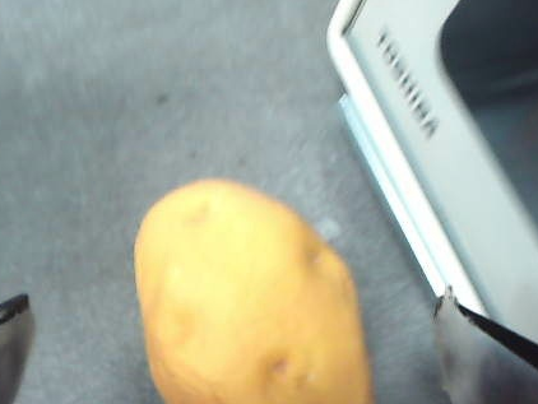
the oven approach depth from the fingertips ... 6.1 cm
fingertip offset to the potato ... 0.4 cm right, 0.7 cm down and 0.2 cm forward
pre-approach TCP alignment for the oven ... 5.5 cm right and 4.8 cm up
